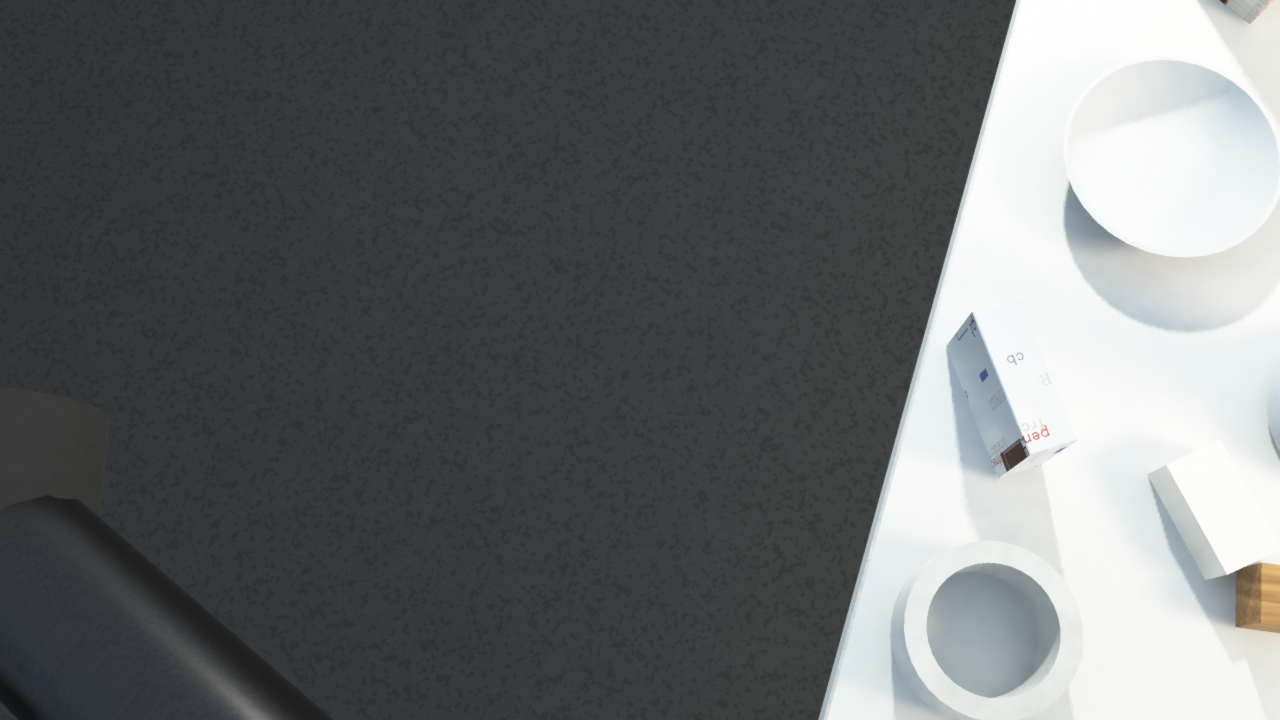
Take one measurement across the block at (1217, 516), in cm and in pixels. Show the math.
True size ≈ 7.1 cm
Endpoints: (1184, 456), (1244, 566)
Apparent size = √((1244 − 1184)² + (566 − 456)²) = 125 px
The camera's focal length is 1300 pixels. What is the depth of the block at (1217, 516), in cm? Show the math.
Distance = focal length × true size ÷ apparent size = 1300 × 7.1 ÷ 125 = 73.8 cm
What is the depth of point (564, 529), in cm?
175.9
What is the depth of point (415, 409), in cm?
180.8
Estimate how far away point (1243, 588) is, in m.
0.781
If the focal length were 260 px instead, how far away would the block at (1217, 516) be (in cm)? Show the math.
Distance = focal length × true size ÷ apparent size = 260 × 7.1 ÷ 125 = 14.8 cm
